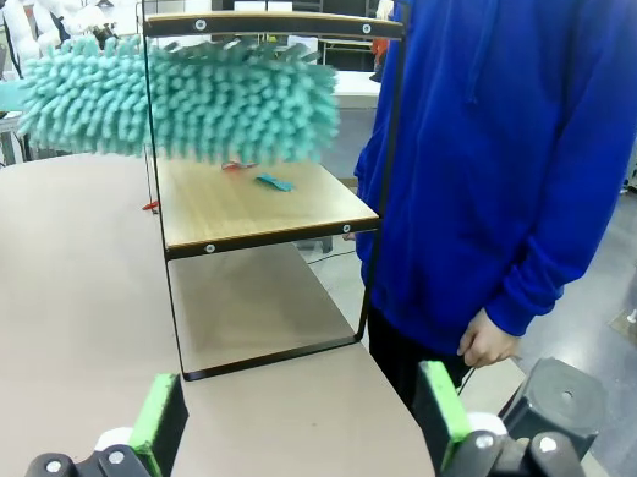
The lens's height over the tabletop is 34.8 cm.
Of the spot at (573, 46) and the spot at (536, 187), the spot at (573, 46) is higher.
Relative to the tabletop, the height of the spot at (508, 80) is 30.4 cm.
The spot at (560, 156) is 24.0 cm above the tabletop.
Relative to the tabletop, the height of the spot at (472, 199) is 16.0 cm.
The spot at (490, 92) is 28.5 cm above the tabletop.
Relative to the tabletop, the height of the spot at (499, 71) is 31.1 cm.
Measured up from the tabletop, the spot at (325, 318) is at 0.0 cm.
